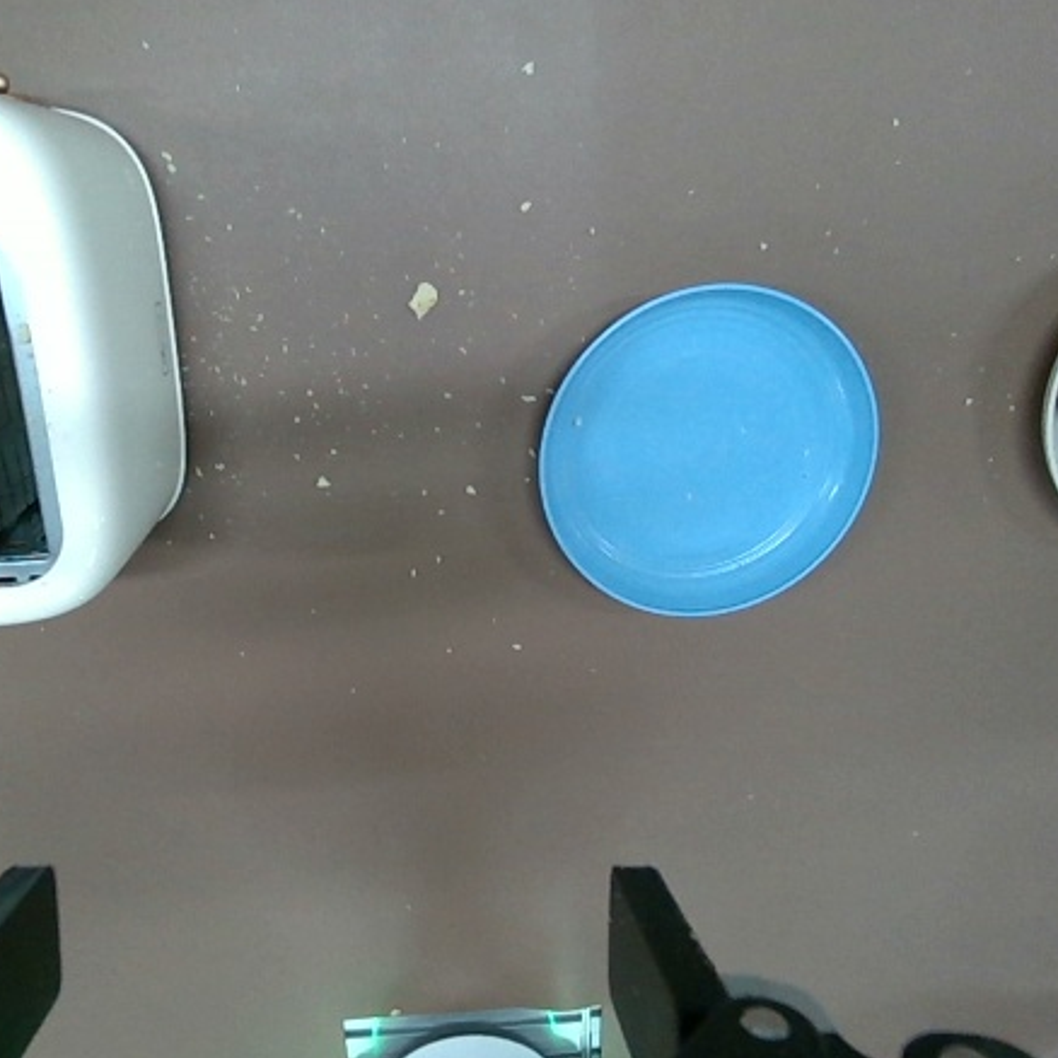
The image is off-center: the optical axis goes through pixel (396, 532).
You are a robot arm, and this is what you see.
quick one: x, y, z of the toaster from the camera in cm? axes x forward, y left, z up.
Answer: (36.0, 15.1, 12.5)
